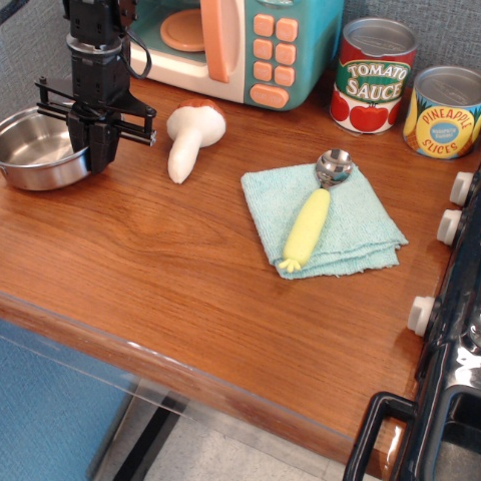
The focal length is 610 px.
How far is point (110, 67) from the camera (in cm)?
46.3
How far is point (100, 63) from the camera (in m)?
0.453
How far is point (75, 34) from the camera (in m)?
0.443
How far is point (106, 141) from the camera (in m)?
0.490
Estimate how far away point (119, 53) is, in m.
0.471
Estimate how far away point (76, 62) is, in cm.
45.9
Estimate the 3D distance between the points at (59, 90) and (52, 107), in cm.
2.2
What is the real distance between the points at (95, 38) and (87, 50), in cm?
1.1
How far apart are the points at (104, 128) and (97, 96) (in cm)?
2.6
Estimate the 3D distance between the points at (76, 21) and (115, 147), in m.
0.115
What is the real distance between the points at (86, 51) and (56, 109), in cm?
7.7
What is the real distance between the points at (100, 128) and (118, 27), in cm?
8.0
